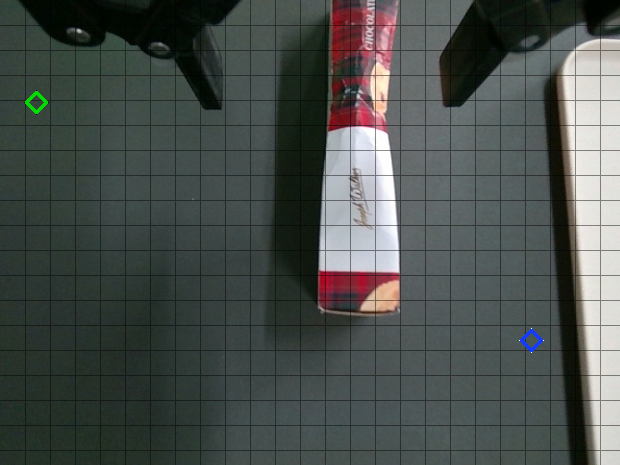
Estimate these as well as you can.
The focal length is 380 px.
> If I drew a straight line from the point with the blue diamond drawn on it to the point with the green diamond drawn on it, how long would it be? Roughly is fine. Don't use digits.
three hundred ninety-six millimetres
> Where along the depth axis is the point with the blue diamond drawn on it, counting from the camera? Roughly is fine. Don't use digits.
two hundred fifty-six millimetres
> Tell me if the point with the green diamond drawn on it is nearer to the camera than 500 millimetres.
yes
